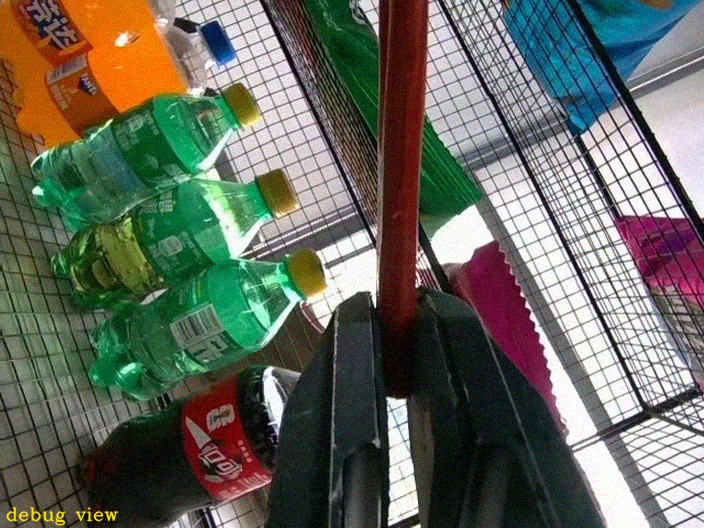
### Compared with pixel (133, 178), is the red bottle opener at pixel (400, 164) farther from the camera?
no

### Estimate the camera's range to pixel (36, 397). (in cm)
around 22.5cm

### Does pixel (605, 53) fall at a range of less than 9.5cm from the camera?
no

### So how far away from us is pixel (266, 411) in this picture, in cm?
around 22.2cm

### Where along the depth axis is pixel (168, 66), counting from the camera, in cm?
around 32.1cm

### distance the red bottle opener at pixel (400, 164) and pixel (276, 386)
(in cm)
around 18.9cm

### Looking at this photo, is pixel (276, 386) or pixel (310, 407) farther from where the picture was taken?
pixel (276, 386)

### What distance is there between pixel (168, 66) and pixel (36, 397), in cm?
around 23.8cm

